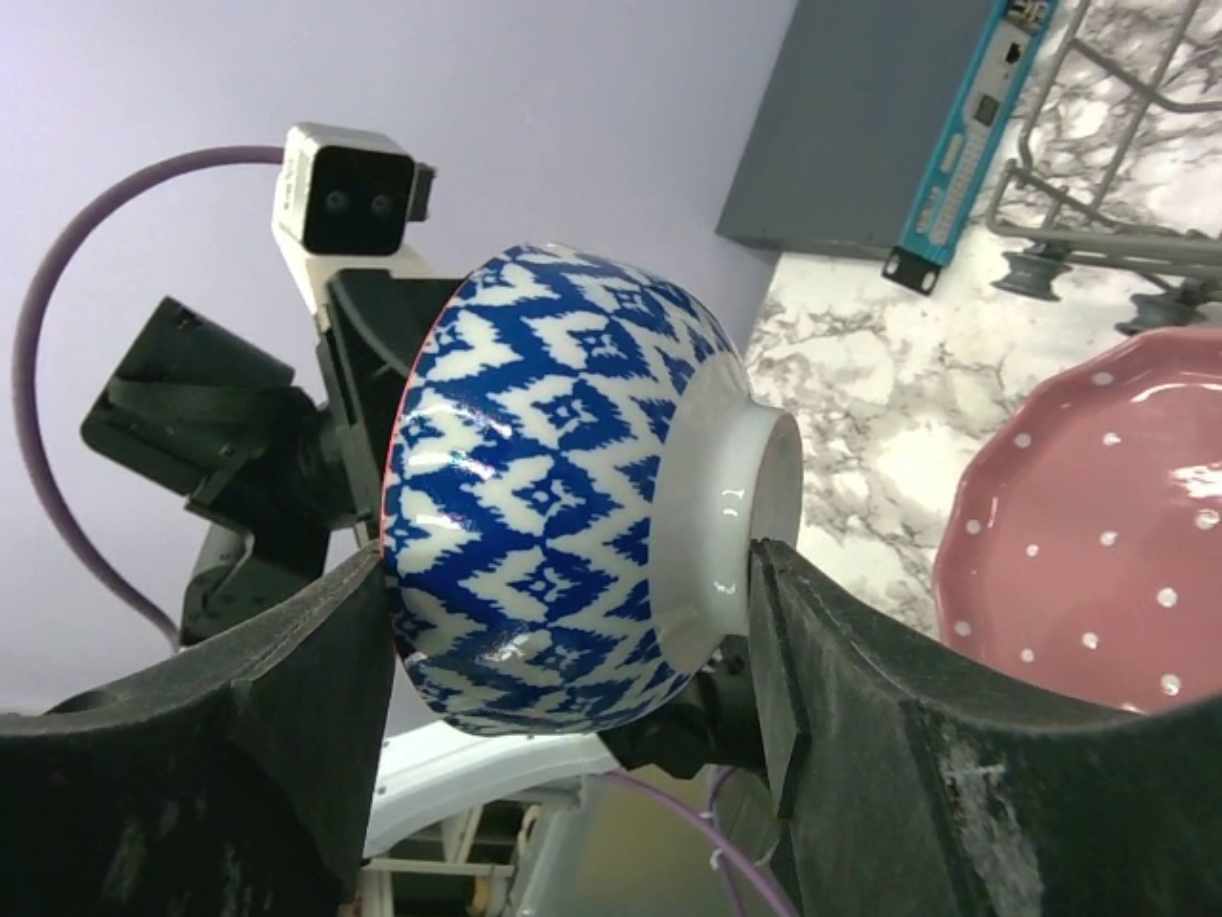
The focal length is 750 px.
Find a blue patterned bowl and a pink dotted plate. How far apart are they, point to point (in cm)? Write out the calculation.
Blue patterned bowl: pixel (587, 467), depth ~ 12.9 cm
Pink dotted plate: pixel (1079, 558), depth ~ 31.3 cm
Offset in the image plane ~ 20.4 cm
Depth offset = 31.3 - 12.9 = 18.4 cm
Distance = sqrt(offset in the image plane**2 + depth offset**2) = sqrt(20.4**2 + 18.4**2) = 27.5 cm
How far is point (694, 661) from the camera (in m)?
0.155
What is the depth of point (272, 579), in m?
0.343
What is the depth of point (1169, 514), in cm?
28.5
